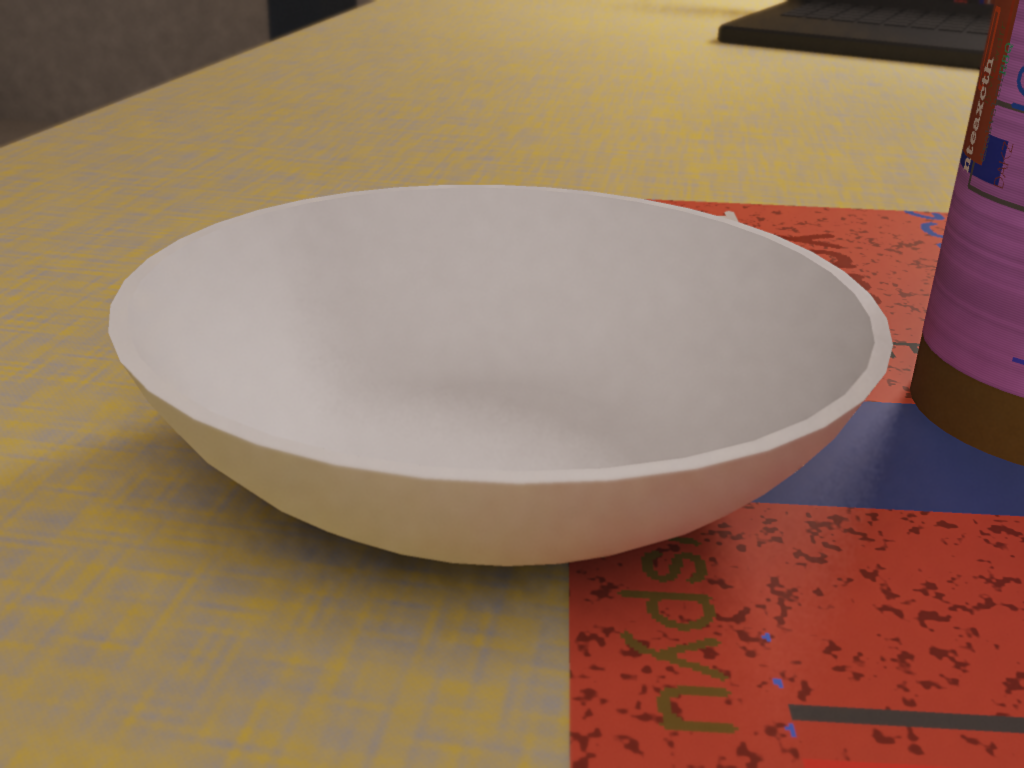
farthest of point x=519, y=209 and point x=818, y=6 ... Point x=818, y=6.
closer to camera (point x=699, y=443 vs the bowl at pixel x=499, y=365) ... Point x=699, y=443.
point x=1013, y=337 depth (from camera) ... 21.8 cm.
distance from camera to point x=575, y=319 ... 25.5 cm.
